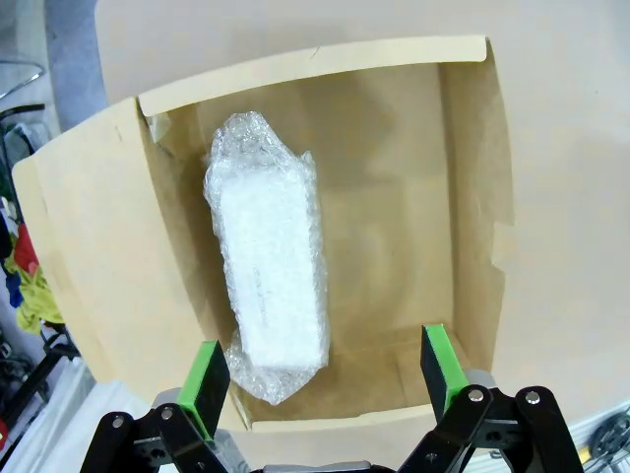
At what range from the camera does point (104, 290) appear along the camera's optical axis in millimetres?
230

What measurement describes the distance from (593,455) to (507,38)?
0.942 meters

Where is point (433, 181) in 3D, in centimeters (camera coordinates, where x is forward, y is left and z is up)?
(26.0, -8.8, 4.6)

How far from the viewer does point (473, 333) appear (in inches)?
9.93

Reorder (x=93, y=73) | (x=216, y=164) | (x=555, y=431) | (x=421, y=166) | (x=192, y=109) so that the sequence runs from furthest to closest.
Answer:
(x=93, y=73) → (x=421, y=166) → (x=192, y=109) → (x=216, y=164) → (x=555, y=431)

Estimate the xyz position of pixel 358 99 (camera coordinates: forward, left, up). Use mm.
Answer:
(239, -29, 101)

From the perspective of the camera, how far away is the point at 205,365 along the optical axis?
4.72 inches

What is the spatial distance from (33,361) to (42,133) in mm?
1346

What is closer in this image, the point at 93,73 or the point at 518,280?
the point at 518,280

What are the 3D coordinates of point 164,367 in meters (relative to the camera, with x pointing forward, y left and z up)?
(0.237, 0.113, -0.092)

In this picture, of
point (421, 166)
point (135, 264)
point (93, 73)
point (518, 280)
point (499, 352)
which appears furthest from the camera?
point (93, 73)

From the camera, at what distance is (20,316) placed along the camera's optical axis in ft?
3.573

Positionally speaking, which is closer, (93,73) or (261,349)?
(261,349)

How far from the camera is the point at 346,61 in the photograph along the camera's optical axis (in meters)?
0.148

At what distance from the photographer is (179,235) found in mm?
198

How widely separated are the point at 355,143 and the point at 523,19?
17.3 centimetres

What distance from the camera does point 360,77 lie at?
0.234 meters

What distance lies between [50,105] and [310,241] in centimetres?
143.9

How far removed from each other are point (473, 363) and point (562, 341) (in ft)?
0.520

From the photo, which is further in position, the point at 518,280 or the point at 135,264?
the point at 518,280

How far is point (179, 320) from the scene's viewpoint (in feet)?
0.693

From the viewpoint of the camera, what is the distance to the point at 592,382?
345mm

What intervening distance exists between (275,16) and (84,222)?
0.196 m
